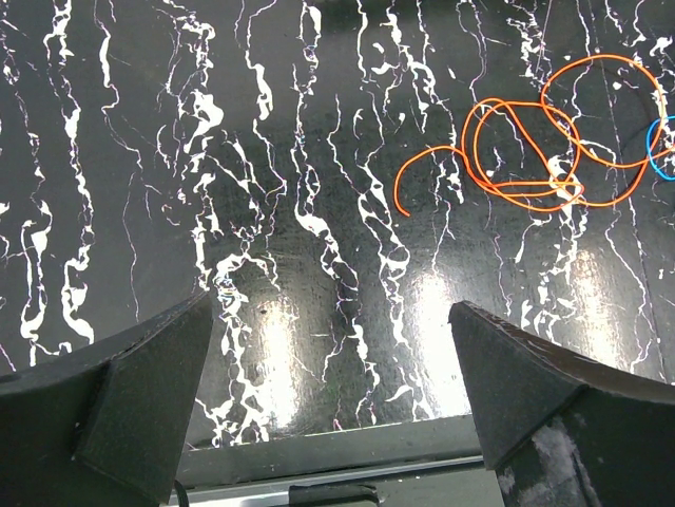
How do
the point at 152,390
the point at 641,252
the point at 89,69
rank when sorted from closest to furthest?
the point at 152,390 → the point at 641,252 → the point at 89,69

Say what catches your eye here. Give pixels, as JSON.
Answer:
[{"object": "orange cable", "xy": [527, 147]}, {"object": "blue cable", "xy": [648, 142]}]

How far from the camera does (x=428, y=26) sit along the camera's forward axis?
1.198ft

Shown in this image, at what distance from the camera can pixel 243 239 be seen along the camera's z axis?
0.355m

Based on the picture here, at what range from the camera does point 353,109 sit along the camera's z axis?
0.361m

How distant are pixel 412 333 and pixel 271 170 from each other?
0.605 feet

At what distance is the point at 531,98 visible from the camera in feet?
1.166

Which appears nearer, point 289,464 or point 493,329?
point 493,329

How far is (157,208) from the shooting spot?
360mm

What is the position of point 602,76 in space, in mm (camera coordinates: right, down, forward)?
(230, -158, 355)

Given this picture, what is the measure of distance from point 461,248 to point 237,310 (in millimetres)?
196

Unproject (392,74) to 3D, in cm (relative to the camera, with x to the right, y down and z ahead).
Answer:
(4.8, -16.2, 36.3)

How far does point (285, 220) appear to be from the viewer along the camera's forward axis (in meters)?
0.355

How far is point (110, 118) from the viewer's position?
36.9 centimetres

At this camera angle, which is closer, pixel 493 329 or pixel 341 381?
pixel 493 329

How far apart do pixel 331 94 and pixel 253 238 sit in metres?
0.144

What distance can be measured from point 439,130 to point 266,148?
5.97 inches

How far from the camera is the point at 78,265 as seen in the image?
0.358m
